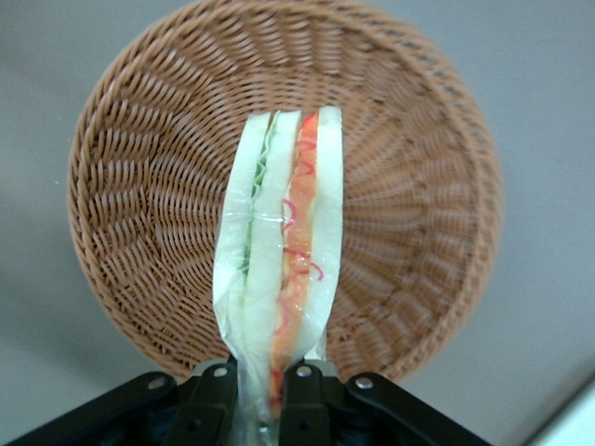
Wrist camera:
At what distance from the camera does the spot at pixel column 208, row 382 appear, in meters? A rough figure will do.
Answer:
About 0.11 meters
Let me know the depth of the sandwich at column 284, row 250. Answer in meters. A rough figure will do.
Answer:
About 0.15 meters
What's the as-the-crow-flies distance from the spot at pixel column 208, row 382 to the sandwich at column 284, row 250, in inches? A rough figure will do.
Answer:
About 2 inches
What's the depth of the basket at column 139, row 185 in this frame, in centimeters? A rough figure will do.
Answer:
About 28 centimeters
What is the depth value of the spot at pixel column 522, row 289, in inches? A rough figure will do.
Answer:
About 12 inches
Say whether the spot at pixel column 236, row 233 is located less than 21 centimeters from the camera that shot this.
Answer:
Yes
